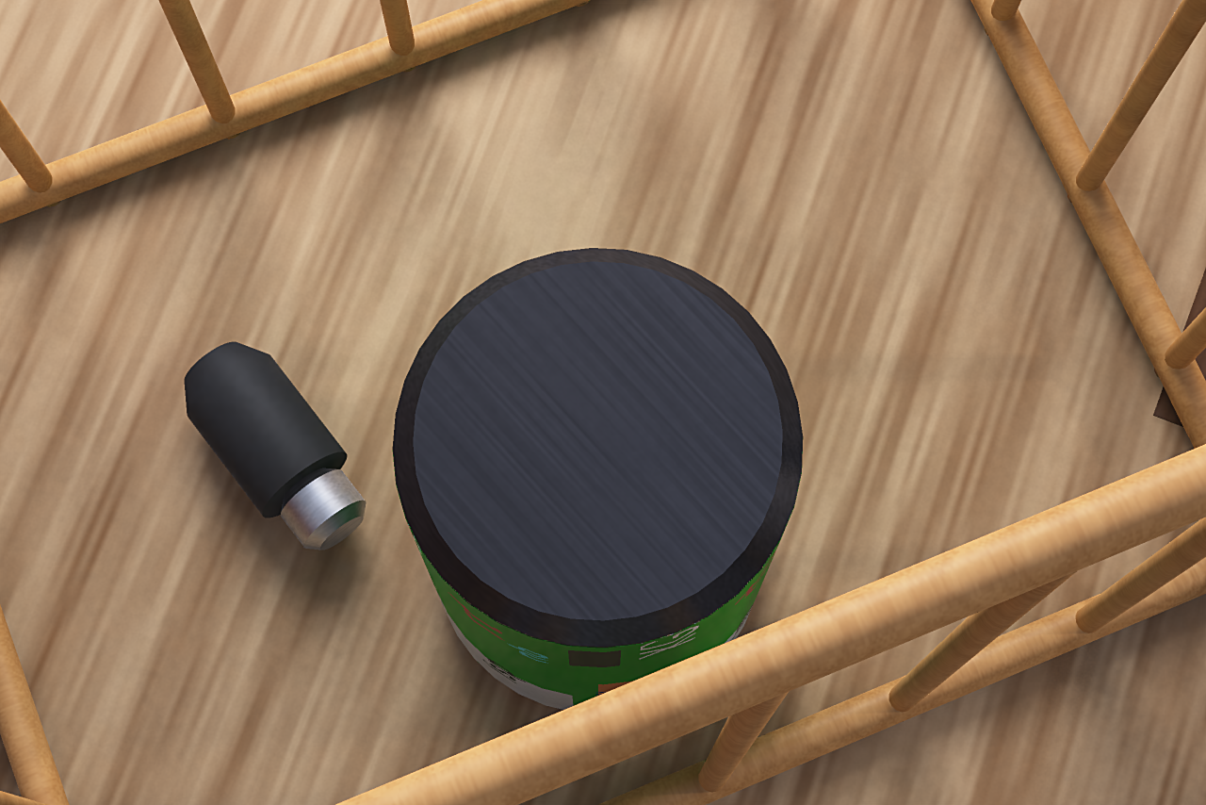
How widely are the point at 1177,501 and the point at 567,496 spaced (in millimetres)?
125

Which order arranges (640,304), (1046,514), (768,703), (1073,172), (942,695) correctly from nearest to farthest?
(1046,514) < (768,703) < (640,304) < (942,695) < (1073,172)

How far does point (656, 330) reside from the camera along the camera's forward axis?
0.38 metres

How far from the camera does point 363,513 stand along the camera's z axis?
1.557ft

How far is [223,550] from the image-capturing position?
0.48 meters

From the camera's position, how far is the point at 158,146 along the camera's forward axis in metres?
0.50

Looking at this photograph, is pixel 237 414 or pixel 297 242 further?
pixel 297 242

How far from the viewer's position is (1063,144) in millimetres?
500

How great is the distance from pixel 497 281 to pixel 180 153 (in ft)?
0.48

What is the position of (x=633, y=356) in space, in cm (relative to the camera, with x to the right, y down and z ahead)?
(0.6, -0.8, 38.2)

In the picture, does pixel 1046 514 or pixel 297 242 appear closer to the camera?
pixel 1046 514

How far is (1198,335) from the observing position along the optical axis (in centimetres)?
46.3

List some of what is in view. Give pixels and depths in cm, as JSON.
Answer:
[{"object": "plug", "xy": [273, 444], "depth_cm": 46.7}]

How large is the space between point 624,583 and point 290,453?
0.12 metres

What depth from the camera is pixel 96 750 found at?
0.47 metres

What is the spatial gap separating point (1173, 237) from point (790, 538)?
4.65 inches

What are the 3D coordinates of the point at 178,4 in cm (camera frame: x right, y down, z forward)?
(-8.8, -8.3, 44.1)

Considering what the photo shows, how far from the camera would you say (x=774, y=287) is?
1.645ft
